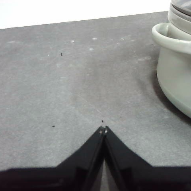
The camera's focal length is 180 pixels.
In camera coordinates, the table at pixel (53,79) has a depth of 0.37m.
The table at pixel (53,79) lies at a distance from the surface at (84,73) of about 0.07m.
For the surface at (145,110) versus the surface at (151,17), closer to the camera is the surface at (145,110).
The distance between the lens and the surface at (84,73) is 0.38m.
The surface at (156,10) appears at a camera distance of 0.72m.
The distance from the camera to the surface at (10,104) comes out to 0.32m.
